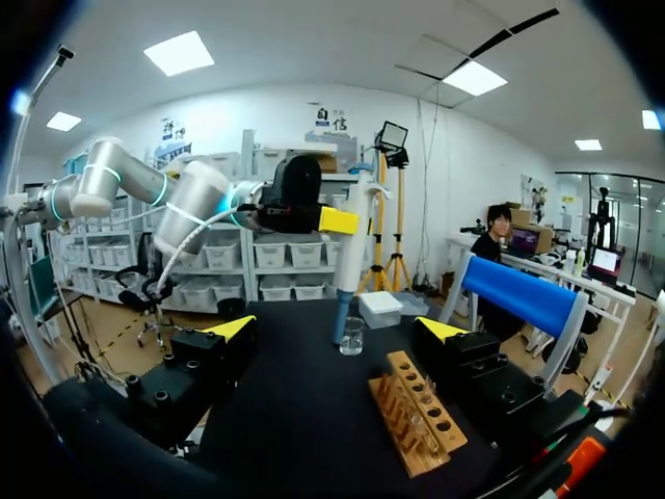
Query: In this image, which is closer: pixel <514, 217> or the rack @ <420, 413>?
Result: The rack @ <420, 413>.
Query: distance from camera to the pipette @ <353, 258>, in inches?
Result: Approx. 9.2in.
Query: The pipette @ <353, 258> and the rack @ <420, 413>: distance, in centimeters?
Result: Approx. 25.2cm.
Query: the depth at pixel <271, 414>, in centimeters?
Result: Approx. 29.8cm.
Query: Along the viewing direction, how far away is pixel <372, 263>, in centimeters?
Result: Approx. 214.0cm.
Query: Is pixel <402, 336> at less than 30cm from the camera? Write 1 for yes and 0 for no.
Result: 0
